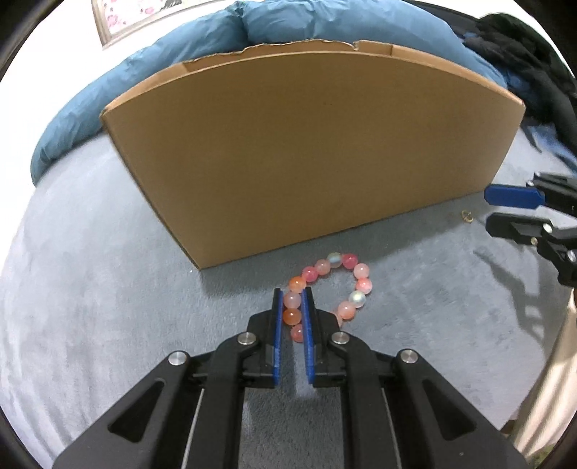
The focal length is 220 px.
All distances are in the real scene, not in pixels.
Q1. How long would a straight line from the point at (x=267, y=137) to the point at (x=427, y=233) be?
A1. The direct distance between the point at (x=267, y=137) and the point at (x=427, y=233) works out to 13.0 cm.

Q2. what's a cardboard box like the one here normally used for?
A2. It's normally used for storing, packing or shipping things.

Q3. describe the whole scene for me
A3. A wrist or gripper camera looks down at a grey fabric surface, with two black and blue gripper fingers around a pink and orange beaded bracelet. A cardboard box sits behind it, with blue puffy fabric further back. Another black and blue gripper pokes in from the right, near a small ring-like item.

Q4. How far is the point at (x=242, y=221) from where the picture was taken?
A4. In camera coordinates, the point at (x=242, y=221) has a depth of 11.3 cm.

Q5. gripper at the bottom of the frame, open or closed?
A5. It's nearly closed, with just a narrow gap between the fingers and some of the beads showing in it.

